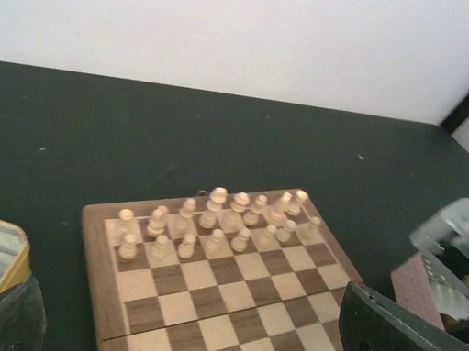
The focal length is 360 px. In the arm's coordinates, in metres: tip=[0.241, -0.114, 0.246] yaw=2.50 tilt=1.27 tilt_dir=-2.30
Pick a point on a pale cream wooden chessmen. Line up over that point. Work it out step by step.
Pale cream wooden chessmen: at (214, 237)
Where the gripper would land: below the image
Gap right in the image ≈ 0.073 m
Gap up in the image ≈ 0.174 m
Image right, in the arm's axes = (cos(yaw), sin(yaw)) = (cos(2.50), sin(2.50)) = (-0.801, 0.598)
Image up, in the arm's axes = (-sin(yaw), cos(yaw)) = (-0.598, -0.801)
Move = gap right · image right + gap up · image up = 0.073 · (-0.801, 0.598) + 0.174 · (-0.598, -0.801) = (-0.163, -0.096) m
Goal = tip + move = (0.241, -0.114) + (-0.163, -0.096) = (0.078, -0.210) m
Length of the move = √((-0.163)² + (-0.096)²) = 0.189 m
Lined up before moving (within 0.02 m)? 0.189 ≥ 0.02, so no
